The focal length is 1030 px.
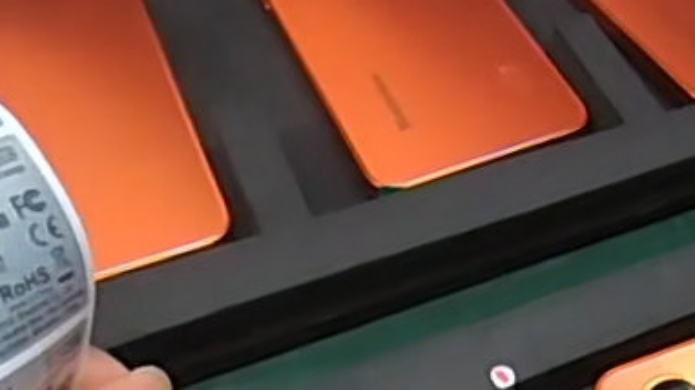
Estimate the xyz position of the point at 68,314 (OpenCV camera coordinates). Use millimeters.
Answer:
(-48, 21, 191)

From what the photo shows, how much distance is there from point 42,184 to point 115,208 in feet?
0.363

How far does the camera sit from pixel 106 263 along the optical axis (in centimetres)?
28.8

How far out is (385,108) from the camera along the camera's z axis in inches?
12.92

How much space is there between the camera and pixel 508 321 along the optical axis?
27.5 centimetres

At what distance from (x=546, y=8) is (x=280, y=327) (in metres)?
0.156

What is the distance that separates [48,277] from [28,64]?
16.7 cm

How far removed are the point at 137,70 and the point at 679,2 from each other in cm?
19.2

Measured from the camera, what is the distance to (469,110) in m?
0.328

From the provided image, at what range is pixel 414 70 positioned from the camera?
0.341 meters

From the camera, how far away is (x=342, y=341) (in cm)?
30.0

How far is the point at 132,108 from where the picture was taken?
328 millimetres

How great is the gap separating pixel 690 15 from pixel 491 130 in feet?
0.319

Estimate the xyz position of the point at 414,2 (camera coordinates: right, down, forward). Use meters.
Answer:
(0.024, -0.069, 0.365)

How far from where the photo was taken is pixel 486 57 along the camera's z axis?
345 mm

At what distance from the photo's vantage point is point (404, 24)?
14.09 inches

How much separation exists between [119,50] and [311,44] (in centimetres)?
6.1

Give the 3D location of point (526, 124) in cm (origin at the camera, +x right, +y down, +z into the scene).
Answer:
(5.7, -2.2, 32.2)
